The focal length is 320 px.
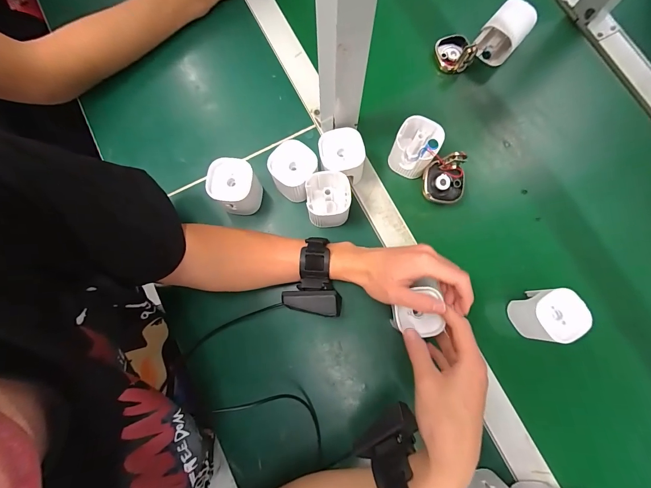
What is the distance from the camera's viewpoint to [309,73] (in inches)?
19.33

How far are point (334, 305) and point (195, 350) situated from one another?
194mm

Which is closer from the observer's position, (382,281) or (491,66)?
(382,281)

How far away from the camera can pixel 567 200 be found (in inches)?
17.11

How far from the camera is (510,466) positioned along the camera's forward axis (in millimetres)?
385

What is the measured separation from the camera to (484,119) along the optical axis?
1.575ft

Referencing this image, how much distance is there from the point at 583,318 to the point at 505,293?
0.116 metres

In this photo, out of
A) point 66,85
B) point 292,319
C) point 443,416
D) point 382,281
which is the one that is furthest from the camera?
point 66,85

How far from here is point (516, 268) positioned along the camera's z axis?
1.526ft

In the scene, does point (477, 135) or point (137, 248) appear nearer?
point (137, 248)

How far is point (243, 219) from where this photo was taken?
44.9 centimetres

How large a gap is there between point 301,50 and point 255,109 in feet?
0.376

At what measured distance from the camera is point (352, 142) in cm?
40.3

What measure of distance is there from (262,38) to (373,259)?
399mm

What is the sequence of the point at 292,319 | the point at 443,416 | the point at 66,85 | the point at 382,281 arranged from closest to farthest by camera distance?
1. the point at 443,416
2. the point at 382,281
3. the point at 292,319
4. the point at 66,85

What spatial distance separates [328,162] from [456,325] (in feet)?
0.767

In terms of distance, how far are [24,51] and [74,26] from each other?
7.1 cm

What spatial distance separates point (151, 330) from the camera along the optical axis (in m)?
0.370

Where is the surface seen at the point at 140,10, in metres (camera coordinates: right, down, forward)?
(-0.265, -0.334, 0.461)

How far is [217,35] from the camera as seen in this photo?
1.667 feet

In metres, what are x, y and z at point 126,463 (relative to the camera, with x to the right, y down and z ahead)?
(-0.149, 0.164, 0.241)

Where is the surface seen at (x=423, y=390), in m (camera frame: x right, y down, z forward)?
(0.087, 0.131, 0.289)
